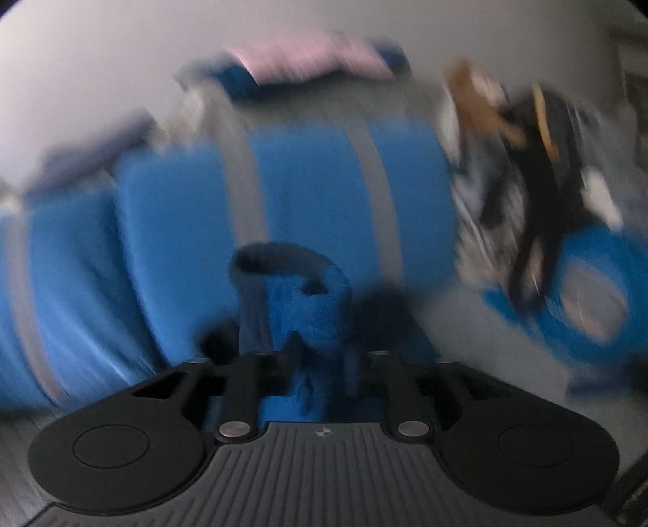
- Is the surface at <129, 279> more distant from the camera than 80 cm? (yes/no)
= no
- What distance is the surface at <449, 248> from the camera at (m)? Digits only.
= 0.549
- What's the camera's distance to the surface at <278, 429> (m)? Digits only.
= 0.061
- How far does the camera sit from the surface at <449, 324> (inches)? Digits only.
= 18.9
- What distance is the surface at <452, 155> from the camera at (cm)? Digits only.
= 62.6
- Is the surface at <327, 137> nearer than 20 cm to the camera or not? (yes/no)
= no
